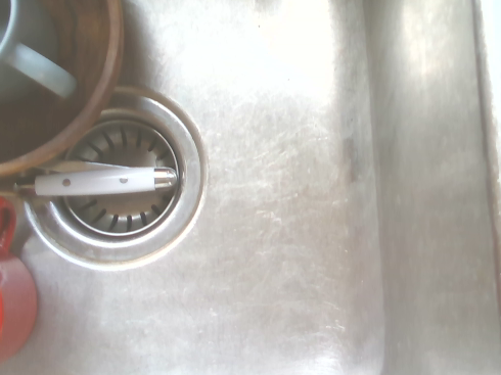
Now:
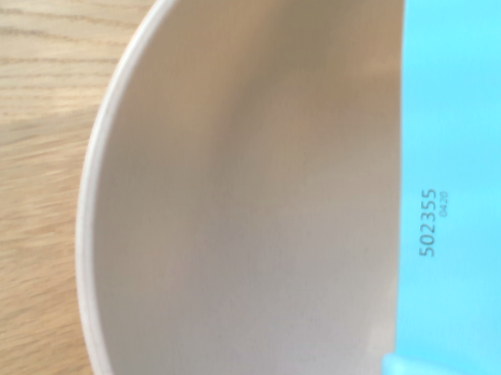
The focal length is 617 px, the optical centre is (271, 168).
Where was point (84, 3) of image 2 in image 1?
out of view
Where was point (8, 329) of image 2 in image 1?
out of view
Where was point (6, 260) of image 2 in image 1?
out of view
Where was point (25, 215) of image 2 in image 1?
out of view
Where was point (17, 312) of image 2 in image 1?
out of view
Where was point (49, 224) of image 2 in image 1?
out of view
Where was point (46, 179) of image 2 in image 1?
out of view
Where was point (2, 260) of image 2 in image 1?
out of view
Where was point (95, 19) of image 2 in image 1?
out of view
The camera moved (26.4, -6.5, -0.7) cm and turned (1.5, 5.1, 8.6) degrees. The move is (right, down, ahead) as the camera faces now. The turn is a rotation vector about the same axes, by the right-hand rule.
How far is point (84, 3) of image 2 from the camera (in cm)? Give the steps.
Match in image 1: out of view, so can't triangulate
Depth ≈ 24.1 cm
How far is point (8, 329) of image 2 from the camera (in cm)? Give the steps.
Match in image 1: out of view, so can't triangulate
Depth ≈ 23.0 cm
